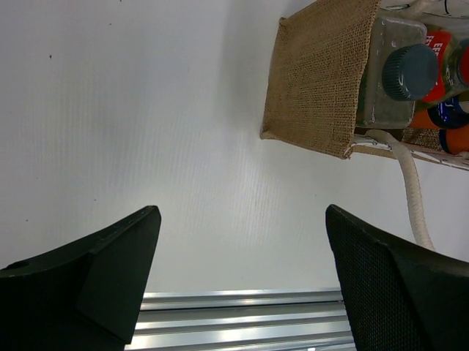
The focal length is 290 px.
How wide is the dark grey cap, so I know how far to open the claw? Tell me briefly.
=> 36 mm wide.
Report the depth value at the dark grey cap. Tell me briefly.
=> Approximately 180 mm.
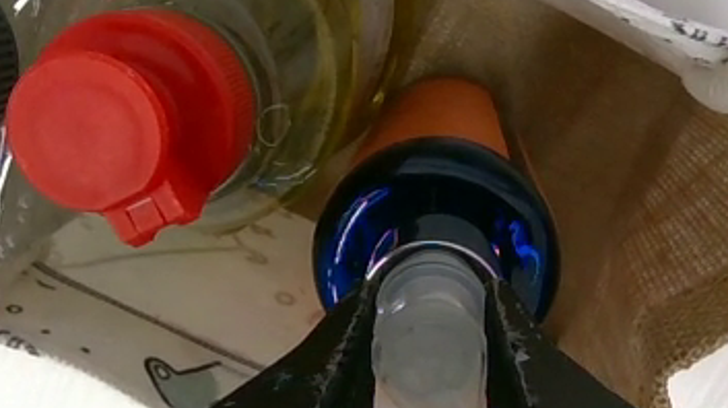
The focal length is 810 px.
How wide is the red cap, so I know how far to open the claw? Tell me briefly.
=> 28 mm wide.
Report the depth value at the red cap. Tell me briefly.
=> Approximately 100 mm.
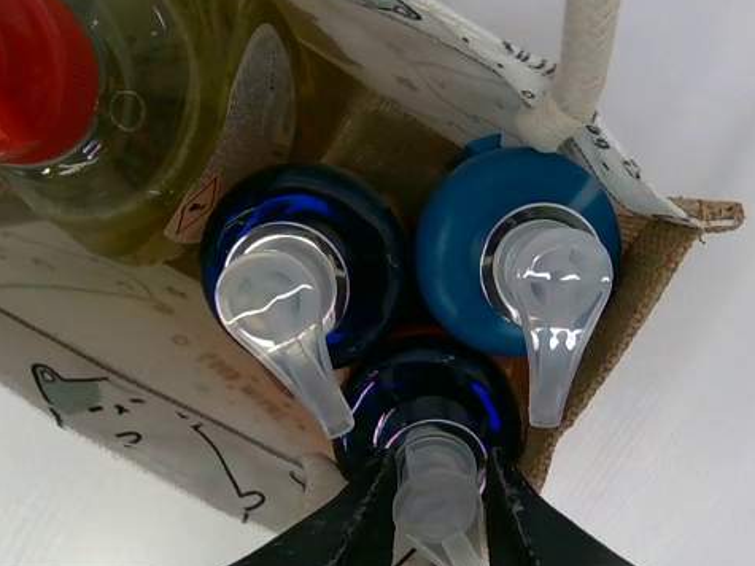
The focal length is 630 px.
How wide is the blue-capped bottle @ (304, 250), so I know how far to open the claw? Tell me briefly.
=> 52 mm wide.
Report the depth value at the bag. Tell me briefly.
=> Approximately 173 mm.
